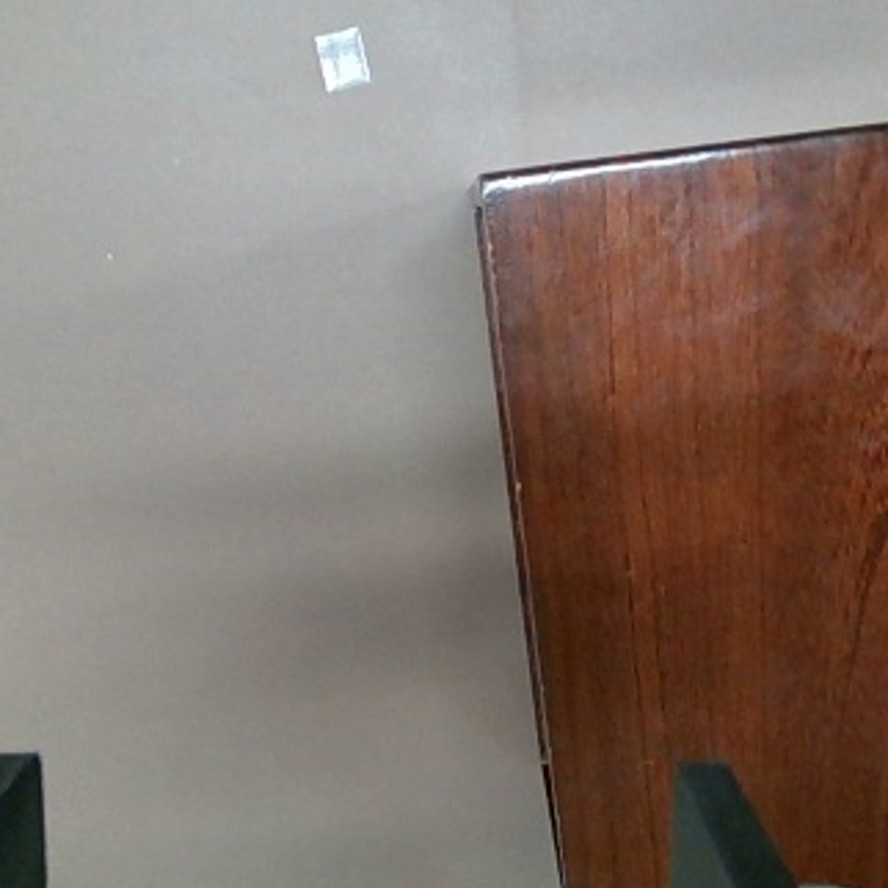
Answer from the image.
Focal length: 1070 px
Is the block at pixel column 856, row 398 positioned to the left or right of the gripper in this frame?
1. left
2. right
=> 2. right
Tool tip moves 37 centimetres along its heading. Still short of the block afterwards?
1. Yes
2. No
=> 2. No
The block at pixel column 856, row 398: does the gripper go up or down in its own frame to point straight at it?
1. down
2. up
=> 2. up
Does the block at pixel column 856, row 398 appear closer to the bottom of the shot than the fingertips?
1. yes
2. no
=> 2. no
